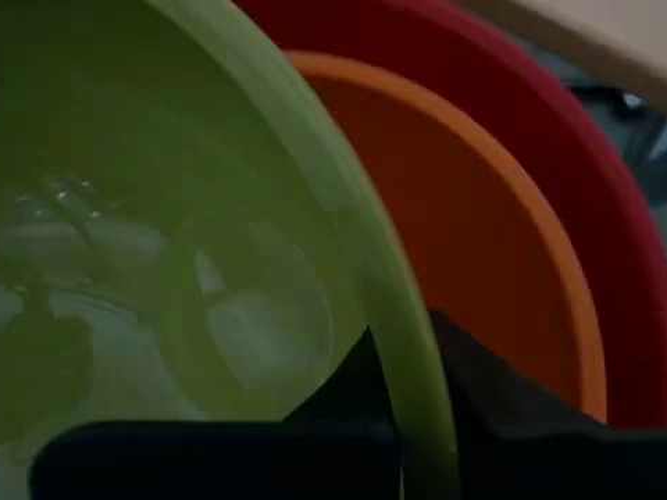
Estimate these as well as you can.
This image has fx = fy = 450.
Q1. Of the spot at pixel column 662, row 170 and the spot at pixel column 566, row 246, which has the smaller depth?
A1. The spot at pixel column 566, row 246

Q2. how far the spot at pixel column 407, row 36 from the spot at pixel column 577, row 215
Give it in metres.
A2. 0.086 meters

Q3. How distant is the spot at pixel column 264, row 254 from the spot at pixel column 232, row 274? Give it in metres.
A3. 0.012 meters

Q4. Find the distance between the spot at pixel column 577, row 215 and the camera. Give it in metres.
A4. 0.143 meters

